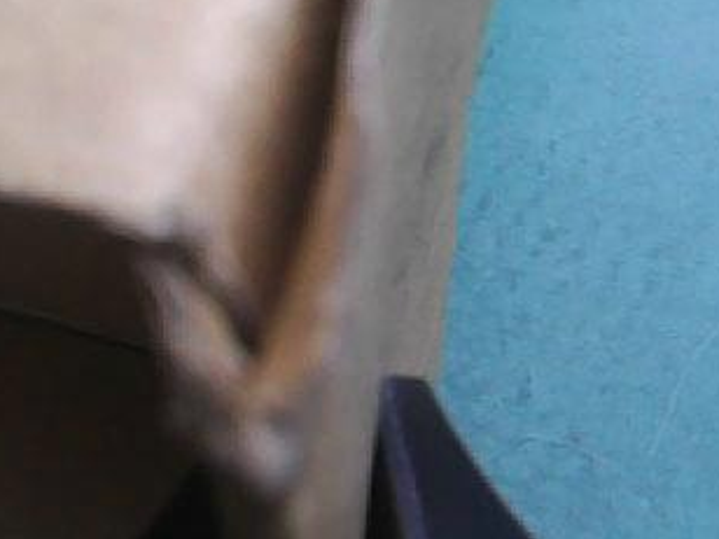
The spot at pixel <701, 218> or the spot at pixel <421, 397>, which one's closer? The spot at pixel <421, 397>.
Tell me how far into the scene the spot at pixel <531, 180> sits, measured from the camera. ~27.6 centimetres.
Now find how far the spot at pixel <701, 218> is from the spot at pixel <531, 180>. ~4.0 centimetres.
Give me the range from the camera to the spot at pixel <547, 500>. ~23.7 centimetres.
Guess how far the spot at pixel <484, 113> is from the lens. ~28.5 centimetres.
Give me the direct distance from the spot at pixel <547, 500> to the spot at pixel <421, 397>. ~13.0 centimetres.
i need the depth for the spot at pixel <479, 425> ~24.4 centimetres.
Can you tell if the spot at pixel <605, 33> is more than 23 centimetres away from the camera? Yes.
